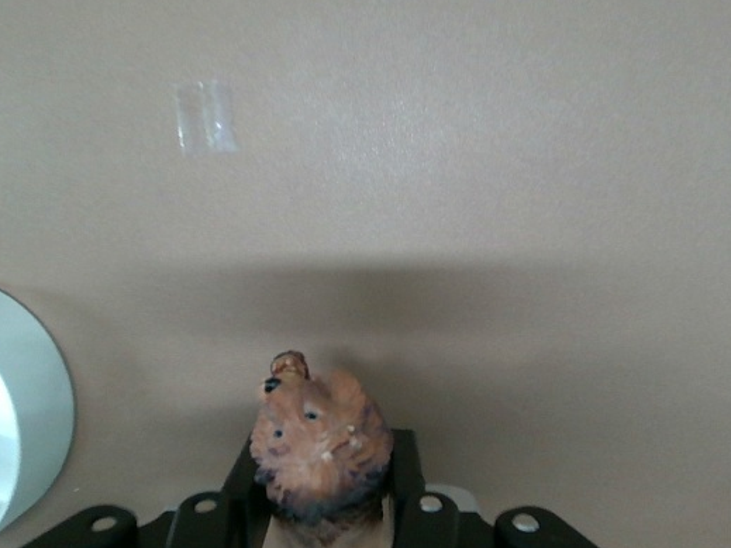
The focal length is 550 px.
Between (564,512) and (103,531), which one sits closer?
(103,531)

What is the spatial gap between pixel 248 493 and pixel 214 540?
0.91 inches

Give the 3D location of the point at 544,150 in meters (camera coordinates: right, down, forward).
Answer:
(0.073, -0.051, 0.220)

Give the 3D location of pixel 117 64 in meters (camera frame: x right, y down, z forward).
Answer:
(-0.102, -0.087, 0.221)

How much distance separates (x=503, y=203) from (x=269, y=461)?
144mm

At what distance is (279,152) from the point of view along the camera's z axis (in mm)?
224

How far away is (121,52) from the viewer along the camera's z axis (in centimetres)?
22.0

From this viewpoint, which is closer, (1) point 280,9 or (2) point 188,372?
(1) point 280,9

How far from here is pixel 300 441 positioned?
4.95 inches

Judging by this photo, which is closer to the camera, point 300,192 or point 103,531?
point 103,531

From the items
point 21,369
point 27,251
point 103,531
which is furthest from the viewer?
point 27,251

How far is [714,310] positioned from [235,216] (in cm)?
20.4

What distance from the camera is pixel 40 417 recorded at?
0.213 metres

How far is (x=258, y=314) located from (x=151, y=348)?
1.95 inches

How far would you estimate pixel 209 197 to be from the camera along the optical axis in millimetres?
227

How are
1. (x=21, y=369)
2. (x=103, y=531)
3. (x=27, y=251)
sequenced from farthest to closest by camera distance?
(x=27, y=251) → (x=21, y=369) → (x=103, y=531)

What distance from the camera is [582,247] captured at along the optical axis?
8.87 inches

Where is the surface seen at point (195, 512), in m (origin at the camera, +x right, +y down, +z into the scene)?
(-0.036, 0.050, 0.117)

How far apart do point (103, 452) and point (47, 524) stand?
45 mm

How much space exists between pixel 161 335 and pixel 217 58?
0.391 feet

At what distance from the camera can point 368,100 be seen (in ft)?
0.721

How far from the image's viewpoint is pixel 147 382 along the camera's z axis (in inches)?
9.39

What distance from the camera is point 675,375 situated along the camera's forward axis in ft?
0.759
